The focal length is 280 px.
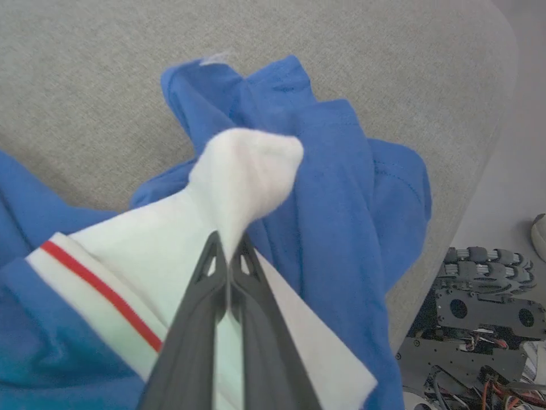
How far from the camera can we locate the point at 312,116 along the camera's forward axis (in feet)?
0.573

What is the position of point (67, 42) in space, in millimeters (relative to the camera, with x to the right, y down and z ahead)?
(-145, -116, 177)

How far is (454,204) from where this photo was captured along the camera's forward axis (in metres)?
0.216

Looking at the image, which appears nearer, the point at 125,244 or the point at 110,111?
the point at 125,244

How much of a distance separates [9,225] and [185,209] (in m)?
0.076

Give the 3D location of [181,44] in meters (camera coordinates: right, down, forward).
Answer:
(-0.067, -0.117, 0.195)

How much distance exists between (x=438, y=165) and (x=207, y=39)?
194 millimetres

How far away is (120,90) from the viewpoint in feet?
0.549

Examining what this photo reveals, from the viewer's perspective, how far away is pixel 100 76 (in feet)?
0.555

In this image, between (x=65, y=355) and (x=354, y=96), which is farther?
(x=354, y=96)

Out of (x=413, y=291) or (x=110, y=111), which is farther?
(x=413, y=291)

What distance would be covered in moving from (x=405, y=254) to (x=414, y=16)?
0.805ft

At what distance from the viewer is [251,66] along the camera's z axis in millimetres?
200

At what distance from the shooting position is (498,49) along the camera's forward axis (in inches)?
11.43

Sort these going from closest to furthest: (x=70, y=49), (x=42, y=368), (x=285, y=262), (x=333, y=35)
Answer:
1. (x=42, y=368)
2. (x=285, y=262)
3. (x=70, y=49)
4. (x=333, y=35)

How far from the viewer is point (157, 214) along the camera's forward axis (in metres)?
0.119

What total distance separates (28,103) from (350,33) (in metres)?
0.249

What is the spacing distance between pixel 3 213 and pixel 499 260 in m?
0.785

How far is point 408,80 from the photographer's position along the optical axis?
239 mm

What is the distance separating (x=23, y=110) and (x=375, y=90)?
0.244m

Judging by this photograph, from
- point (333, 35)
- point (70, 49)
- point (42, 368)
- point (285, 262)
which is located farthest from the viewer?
point (333, 35)

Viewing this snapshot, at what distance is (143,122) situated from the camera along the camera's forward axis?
16.2 centimetres

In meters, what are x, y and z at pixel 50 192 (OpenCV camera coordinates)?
(-0.106, -0.006, 0.121)
